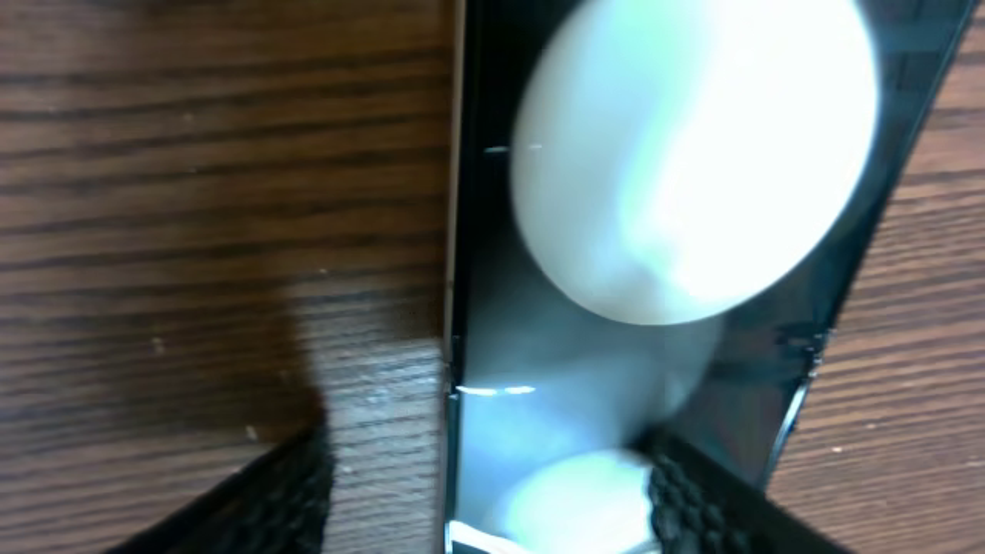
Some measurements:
To center the phone on the gripper's axis, what sideways and vertical motion is required, in cm?
1.5 cm right, 1.6 cm up
